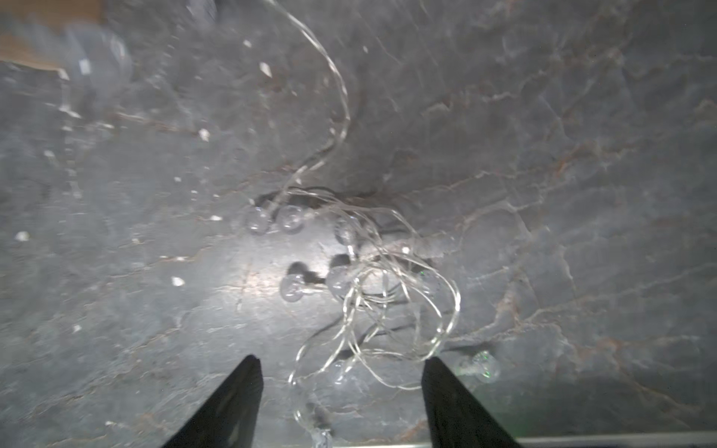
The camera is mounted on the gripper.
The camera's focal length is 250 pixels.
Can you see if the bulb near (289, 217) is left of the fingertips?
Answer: Yes.
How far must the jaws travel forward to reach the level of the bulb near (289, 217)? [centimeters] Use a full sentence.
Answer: The forward offset of the bulb near (289, 217) from the gripper's fingertips along the approach axis is 8.0 cm.
